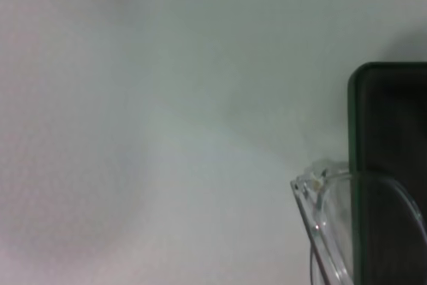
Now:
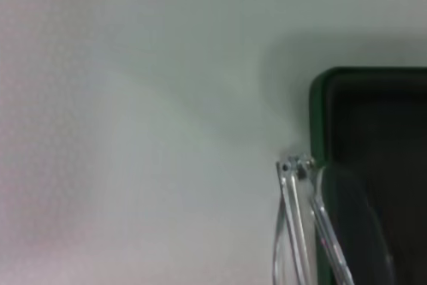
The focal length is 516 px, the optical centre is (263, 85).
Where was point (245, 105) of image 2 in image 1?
[269, 115]
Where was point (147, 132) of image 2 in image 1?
[186, 142]
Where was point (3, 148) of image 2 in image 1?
[74, 160]
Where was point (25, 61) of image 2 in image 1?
[86, 90]
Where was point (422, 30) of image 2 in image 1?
out of view
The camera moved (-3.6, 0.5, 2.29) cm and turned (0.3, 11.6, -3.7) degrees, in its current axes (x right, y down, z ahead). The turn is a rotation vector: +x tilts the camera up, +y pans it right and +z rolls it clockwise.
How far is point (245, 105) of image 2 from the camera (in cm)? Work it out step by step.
Same point in image 1: (269, 115)
Lens distortion: small
With the camera's turn undone = (269, 115) rotated by (-0.3, -11.6, 3.7) degrees = (161, 115)
Parallax in x = 161 - 245 = -84 px
Pixels from centre = 161 - 263 = -102 px
Depth = (focal length · move right - pixels from centre · move ahead) / parallax = (516 · (-3.6) - (-102) · 2.29) / (-84) = (-1857.6 - (-233.58)) / (-84) = -1624.02 / (-84) = 19.3 cm
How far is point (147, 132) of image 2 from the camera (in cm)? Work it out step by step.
Same point in image 1: (186, 142)
Lens distortion: small
With the camera's turn undone = (186, 142) rotated by (-0.3, -11.6, 3.7) degrees = (70, 139)
Parallax in x = 70 - 147 = -77 px
Pixels from centre = 70 - 263 = -193 px
Depth = (focal length · move right - pixels from centre · move ahead) / parallax = (516 · (-3.6) - (-193) · 2.29) / (-77) = (-1857.6 - (-441.97)) / (-77) = -1415.63 / (-77) = 18.4 cm
